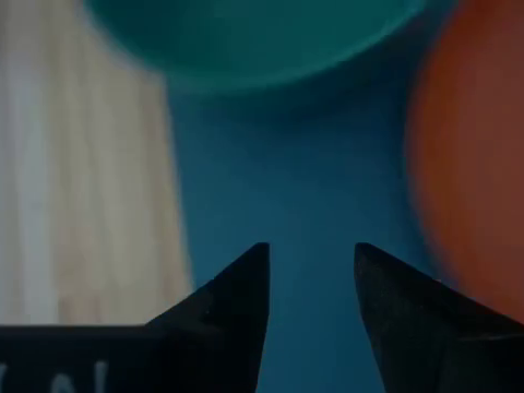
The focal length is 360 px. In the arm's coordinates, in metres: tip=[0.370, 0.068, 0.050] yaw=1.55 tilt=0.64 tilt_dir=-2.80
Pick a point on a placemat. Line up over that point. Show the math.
Placemat: pixel (295, 187)
Where the gripper would land: (339, 269)
Gap right in the image ≈ -0.020 m
Gap up in the image ≈ 0.039 m
Image right, in the arm's axes = (cos(yaw), sin(yaw)) = (cos(1.55), sin(1.55)) = (0.021, 1.000)
Image up, in the arm's axes = (-sin(yaw), cos(yaw)) = (-1.000, 0.021)
Move = gap right × image right + gap up × image up = -0.020 × (0.021, 1.000) + 0.039 × (-1.000, 0.021) = (-0.039, -0.019) m
New position = tip + move = (0.370, 0.068) + (-0.039, -0.019) = (0.331, 0.049) m
Length of the move = √((-0.039)² + (-0.019)²) = 0.043 m
Lined up to begin with (within 0.02 m)? 0.043 ≥ 0.02, so no
